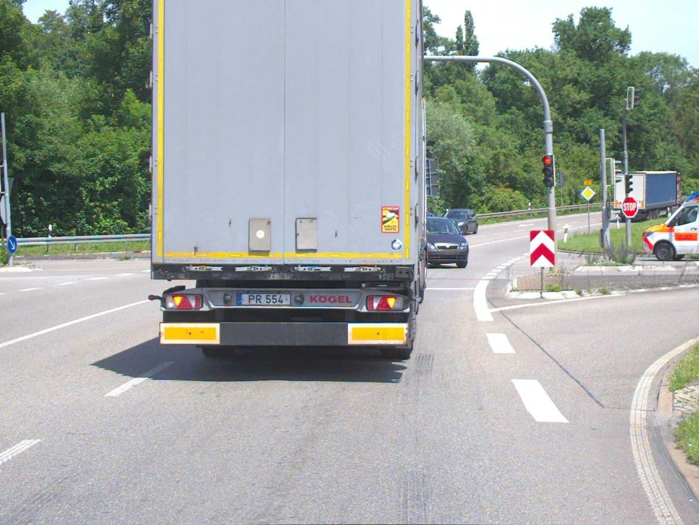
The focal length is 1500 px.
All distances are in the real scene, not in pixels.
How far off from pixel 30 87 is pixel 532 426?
5644 centimetres

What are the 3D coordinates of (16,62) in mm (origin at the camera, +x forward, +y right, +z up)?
(65578, -14563, 8659)

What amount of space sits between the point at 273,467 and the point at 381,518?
1.82 metres

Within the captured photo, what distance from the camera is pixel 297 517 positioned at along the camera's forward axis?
7996 millimetres

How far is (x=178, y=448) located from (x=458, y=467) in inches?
77.4

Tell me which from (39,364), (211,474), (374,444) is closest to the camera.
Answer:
(211,474)

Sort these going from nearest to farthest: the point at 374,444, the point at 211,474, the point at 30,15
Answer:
the point at 211,474
the point at 374,444
the point at 30,15

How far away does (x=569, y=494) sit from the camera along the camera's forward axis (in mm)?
8688

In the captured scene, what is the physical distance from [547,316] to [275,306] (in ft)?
37.3

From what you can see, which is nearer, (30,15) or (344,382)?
(344,382)

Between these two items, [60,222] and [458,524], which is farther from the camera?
[60,222]

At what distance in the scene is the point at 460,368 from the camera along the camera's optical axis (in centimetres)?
1618

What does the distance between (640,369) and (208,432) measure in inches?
254

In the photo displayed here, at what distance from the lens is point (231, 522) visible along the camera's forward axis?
7.81m

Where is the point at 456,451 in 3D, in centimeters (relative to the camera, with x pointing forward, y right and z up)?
(1036, 74, -130)

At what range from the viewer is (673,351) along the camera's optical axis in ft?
60.4

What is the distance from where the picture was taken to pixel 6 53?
6854cm

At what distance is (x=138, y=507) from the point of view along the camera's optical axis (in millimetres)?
8270

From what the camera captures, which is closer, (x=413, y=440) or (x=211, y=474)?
(x=211, y=474)

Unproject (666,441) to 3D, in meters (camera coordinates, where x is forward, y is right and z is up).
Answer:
(10.98, 2.33, -1.30)

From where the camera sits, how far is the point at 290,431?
11180 millimetres

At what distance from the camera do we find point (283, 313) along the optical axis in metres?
14.7

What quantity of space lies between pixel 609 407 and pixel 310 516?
18.0 ft
